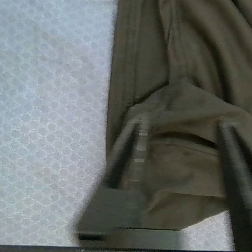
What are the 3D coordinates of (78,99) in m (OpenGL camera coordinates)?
(-0.038, 0.022, -0.196)

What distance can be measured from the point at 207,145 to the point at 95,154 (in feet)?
0.301

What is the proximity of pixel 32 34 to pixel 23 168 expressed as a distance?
10.8cm

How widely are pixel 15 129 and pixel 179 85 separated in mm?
137

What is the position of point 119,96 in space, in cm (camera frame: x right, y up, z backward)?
(-0.5, 2.4, -19.2)

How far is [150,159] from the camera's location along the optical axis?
0.571 ft

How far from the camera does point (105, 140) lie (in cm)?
19.5

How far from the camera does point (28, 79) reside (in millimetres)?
199

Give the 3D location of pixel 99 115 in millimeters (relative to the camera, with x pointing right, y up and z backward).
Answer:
(-21, 9, -196)

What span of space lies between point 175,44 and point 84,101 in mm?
90

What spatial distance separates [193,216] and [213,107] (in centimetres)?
8.7

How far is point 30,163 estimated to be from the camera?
7.79 inches

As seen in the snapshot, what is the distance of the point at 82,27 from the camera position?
196mm

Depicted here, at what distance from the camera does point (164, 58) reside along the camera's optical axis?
0.193 meters

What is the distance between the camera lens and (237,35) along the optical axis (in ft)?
0.603

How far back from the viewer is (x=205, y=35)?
189mm

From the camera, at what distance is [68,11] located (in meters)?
0.198

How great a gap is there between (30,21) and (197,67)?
0.141 metres
